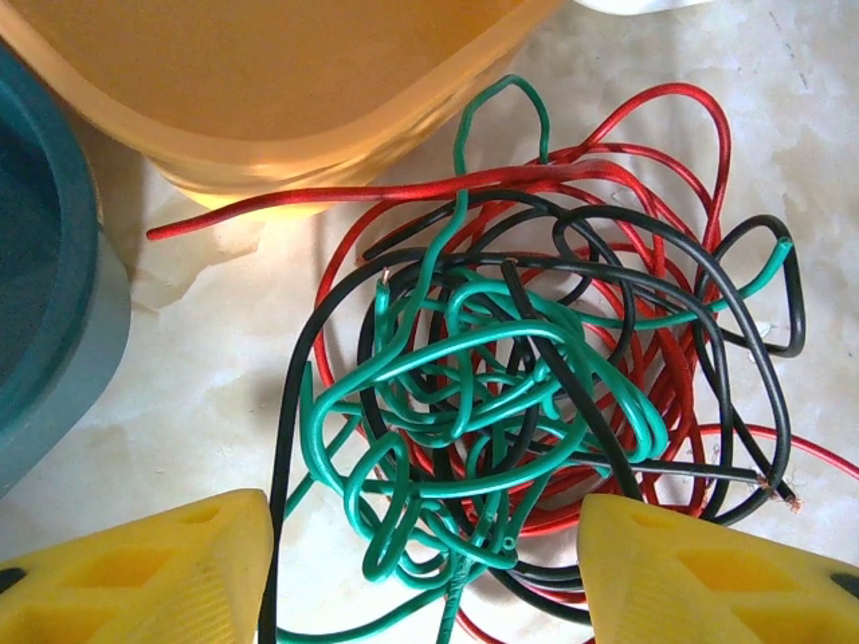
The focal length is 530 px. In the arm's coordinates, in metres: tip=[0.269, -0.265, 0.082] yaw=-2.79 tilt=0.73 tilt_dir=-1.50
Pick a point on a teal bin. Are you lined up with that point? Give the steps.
Teal bin: pixel (63, 282)
Going straight down, the gripper lands at: (407, 511)
Offset right in the picture ~ -0.064 m
Offset up in the picture ~ 0.040 m
Picture right, in the arm's axes = (cos(yaw), sin(yaw)) = (cos(-2.79), sin(-2.79)) = (-0.939, -0.344)
Picture up, in the arm's axes = (-sin(yaw), cos(yaw)) = (0.344, -0.939)
Move = offset right * picture right + offset up * picture up = -0.064 * (-0.939, -0.344) + 0.040 * (0.344, -0.939) = (0.074, -0.016) m
Goal = tip + move = (0.269, -0.265) + (0.074, -0.016) = (0.343, -0.281) m
Length of the move = sqrt(0.074**2 + (-0.016)**2) = 0.076 m
Lined up (within 0.02 m)? 0.076 >= 0.02, so no
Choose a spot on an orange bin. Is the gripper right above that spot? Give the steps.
Orange bin: pixel (251, 97)
Going straight down, the gripper lands at: (407, 511)
Offset right in the picture ~ -0.043 m
Offset up in the picture ~ 0.123 m
Picture right, in the arm's axes = (cos(yaw), sin(yaw)) = (cos(-2.79), sin(-2.79)) = (-0.939, -0.344)
Picture up, in the arm's axes = (-sin(yaw), cos(yaw)) = (0.344, -0.939)
Move = offset right * picture right + offset up * picture up = -0.043 * (-0.939, -0.344) + 0.123 * (0.344, -0.939) = (0.083, -0.101) m
Goal = tip + move = (0.269, -0.265) + (0.083, -0.101) = (0.352, -0.366) m
Length of the move = sqrt(0.083**2 + (-0.101)**2) = 0.131 m
Lined up (within 0.02 m)? 0.131 >= 0.02, so no
